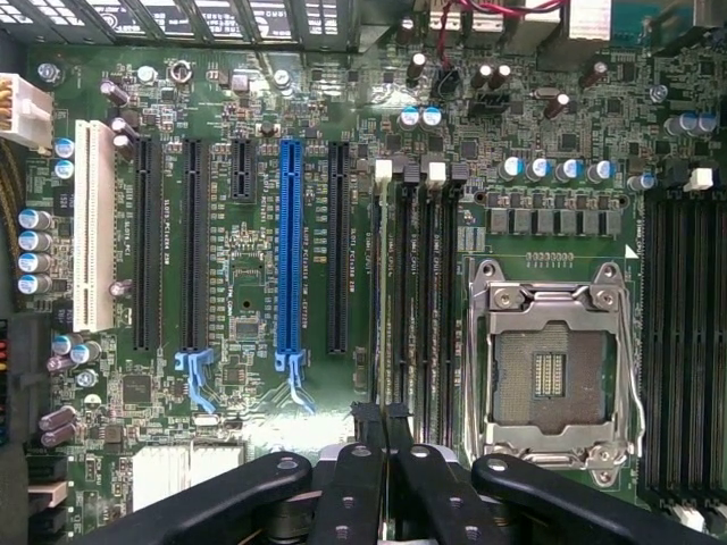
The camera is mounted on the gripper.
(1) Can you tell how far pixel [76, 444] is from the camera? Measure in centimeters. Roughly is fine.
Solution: I'd say 19 cm.
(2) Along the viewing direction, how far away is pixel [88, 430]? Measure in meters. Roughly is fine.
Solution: About 0.19 m.
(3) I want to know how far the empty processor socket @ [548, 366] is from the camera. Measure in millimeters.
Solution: 200 mm.
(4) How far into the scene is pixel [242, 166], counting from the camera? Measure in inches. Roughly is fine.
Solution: 8 in, roughly.
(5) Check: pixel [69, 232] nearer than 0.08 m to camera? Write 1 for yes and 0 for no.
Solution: 0
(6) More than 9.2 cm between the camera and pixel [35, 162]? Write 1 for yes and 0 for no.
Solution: 1
